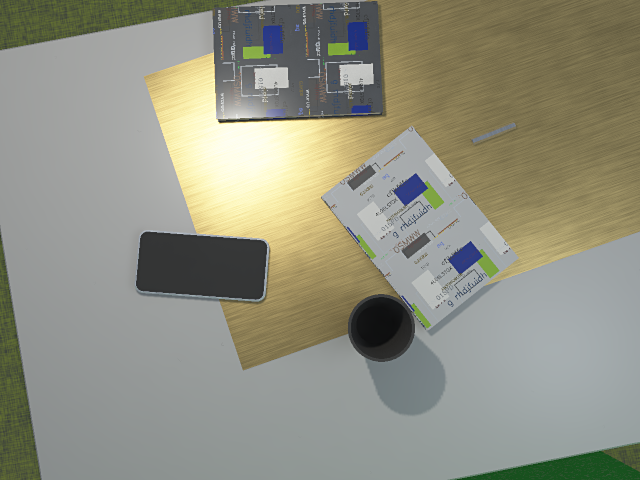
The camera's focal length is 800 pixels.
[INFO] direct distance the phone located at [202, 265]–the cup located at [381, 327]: 210 mm.
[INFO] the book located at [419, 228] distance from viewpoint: 889 mm.
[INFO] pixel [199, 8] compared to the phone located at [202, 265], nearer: The phone located at [202, 265].
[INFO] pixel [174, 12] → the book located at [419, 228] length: 1215 mm.
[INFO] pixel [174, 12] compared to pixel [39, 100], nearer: Pixel [39, 100].
